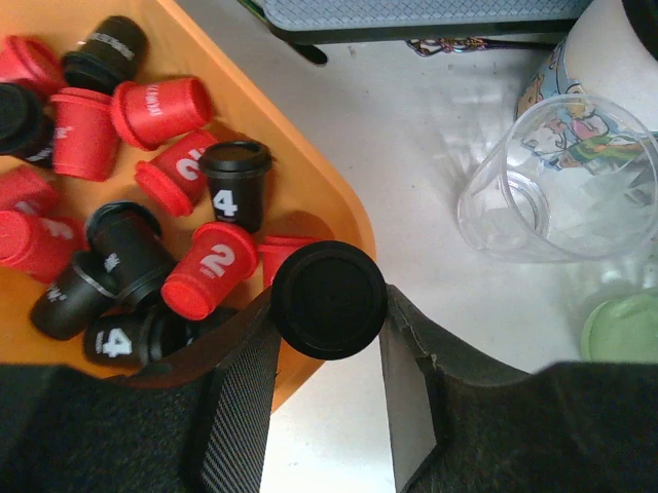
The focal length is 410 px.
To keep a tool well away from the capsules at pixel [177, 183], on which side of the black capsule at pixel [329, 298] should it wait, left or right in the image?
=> Right
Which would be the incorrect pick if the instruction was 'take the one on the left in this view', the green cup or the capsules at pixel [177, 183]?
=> The green cup
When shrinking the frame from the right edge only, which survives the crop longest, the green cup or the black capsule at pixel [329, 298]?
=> The black capsule
